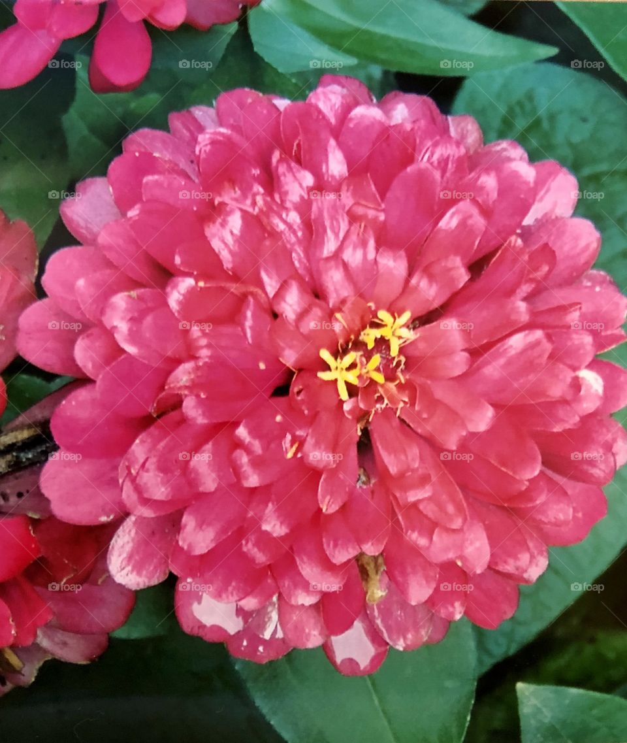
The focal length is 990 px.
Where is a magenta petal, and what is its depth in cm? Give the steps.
Position in the image: (82, 489)
Opposite edges: (44, 468), (125, 511)
Apparent size = sqrt((125 - 44)**2 + (511 - 468)**2) = 92 px
Physical size ~ 1.4 cm
Distance from the camera = focal length * physical size / apparent size = 990 * 1.4 / 92 = 15.1 cm
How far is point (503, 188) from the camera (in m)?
0.153
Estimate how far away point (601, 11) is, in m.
0.174
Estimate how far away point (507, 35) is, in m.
0.172
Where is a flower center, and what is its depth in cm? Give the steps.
Position in the image: (360, 355)
Opposite edges: (329, 381), (411, 316)
Apparent size = sqrt((411 - 329)**2 + (381 - 316)**2) = 105 px
Physical size ~ 1.6 cm
Distance from the camera = focal length * physical size / apparent size = 990 * 1.6 / 105 = 15.1 cm
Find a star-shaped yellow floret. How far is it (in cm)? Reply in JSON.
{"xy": [388, 330], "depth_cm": 14.8}
